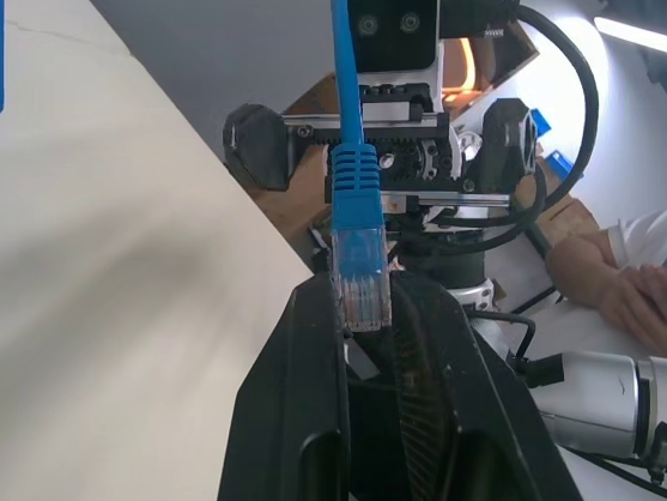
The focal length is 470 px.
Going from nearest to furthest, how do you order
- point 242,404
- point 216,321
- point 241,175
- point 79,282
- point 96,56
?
point 242,404, point 241,175, point 79,282, point 216,321, point 96,56

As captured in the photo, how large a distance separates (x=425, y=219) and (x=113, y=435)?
181mm

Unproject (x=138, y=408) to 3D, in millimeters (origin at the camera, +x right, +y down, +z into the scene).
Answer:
(-105, 85, 252)

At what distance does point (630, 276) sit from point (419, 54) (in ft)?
1.980

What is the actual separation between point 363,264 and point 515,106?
122 mm

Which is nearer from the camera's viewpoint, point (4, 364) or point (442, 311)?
point (442, 311)

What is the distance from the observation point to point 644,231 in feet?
2.555

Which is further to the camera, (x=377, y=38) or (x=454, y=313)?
(x=377, y=38)

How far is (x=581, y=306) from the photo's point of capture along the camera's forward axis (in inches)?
29.62

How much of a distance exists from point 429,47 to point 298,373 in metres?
0.163

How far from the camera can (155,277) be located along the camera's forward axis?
34.1cm

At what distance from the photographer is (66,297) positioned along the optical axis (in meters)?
0.258

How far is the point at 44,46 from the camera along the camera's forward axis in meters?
0.415

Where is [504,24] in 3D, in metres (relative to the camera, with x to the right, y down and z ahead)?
(0.069, -0.091, 0.189)

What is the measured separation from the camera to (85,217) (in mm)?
316

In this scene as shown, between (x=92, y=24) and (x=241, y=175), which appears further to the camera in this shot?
(x=92, y=24)

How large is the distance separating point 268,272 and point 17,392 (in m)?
0.332

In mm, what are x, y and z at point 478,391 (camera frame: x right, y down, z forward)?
(19, 19, 64)

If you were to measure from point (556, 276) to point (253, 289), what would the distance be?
22.96 inches

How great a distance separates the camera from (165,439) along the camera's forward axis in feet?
0.834

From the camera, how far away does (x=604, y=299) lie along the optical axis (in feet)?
2.254

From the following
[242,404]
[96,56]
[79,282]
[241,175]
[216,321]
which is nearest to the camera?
[242,404]

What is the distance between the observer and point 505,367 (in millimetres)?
68
